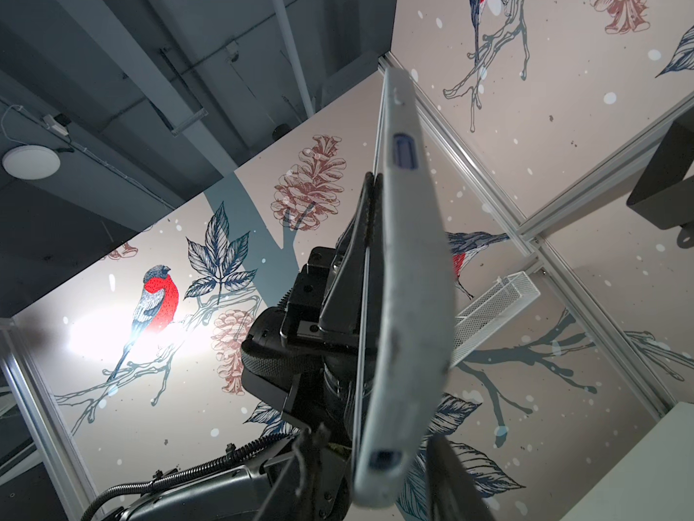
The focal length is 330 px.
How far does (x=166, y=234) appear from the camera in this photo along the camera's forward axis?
2.626ft

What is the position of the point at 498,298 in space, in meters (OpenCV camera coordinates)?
(0.298, 0.070, 0.623)

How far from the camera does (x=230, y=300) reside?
0.759 meters

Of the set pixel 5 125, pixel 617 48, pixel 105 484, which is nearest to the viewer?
pixel 617 48

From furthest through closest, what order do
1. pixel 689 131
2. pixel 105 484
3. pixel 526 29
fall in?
pixel 105 484 → pixel 526 29 → pixel 689 131

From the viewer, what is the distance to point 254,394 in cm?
28.7

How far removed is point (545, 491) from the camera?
62.3 cm

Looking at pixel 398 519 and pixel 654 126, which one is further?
pixel 398 519

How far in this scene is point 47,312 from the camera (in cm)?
78.2

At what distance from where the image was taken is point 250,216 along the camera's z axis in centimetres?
79.4

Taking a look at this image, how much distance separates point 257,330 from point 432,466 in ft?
0.726

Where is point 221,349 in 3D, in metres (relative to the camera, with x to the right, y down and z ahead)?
(-0.267, 0.180, 0.738)

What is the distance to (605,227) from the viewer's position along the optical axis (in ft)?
1.766

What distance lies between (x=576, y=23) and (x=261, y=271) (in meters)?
0.686

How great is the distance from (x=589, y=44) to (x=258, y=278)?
0.697 m

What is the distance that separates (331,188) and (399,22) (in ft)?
1.242

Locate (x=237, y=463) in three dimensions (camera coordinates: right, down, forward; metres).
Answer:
(-0.098, 0.173, 0.310)

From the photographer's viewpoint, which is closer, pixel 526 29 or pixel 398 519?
pixel 526 29

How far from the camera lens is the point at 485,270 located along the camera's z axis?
72.1 cm

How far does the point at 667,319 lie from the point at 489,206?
378 millimetres

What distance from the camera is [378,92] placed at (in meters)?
0.828

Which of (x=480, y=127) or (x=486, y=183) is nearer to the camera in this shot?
(x=480, y=127)

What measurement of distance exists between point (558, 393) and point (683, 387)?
0.208 meters
